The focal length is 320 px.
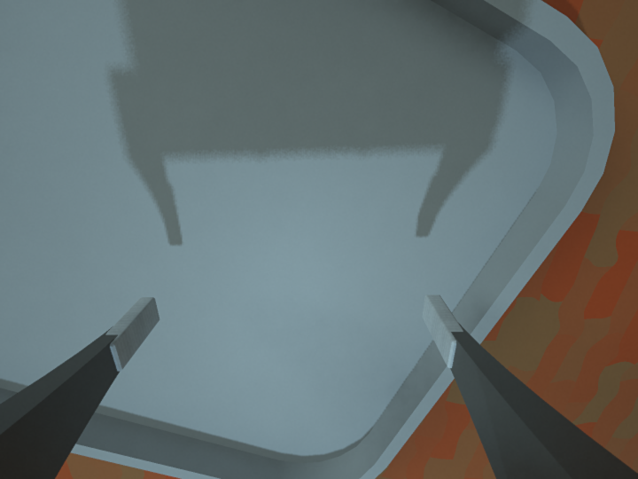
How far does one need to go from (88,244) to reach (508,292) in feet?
0.587

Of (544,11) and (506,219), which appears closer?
(544,11)

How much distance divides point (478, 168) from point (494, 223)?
0.026 m

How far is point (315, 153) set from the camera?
0.414 feet

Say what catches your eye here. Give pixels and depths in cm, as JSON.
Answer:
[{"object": "tray", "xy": [280, 210], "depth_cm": 13.4}]

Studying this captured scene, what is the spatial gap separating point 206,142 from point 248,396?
132 millimetres

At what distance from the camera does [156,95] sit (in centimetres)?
11.7

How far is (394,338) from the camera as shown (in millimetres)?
161

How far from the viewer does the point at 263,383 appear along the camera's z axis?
16.9 cm

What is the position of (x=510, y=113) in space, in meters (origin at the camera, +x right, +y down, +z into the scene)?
(0.074, -0.049, 0.123)

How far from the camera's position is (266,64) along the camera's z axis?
0.114 metres

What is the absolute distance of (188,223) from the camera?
135 mm

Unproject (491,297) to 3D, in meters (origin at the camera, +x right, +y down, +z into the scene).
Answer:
(0.074, 0.025, 0.137)

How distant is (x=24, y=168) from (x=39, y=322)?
0.073 metres

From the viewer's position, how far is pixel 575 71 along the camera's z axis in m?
0.104

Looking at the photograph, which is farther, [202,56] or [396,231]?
[396,231]

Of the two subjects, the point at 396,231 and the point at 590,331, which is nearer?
the point at 396,231

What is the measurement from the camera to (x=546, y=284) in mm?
156
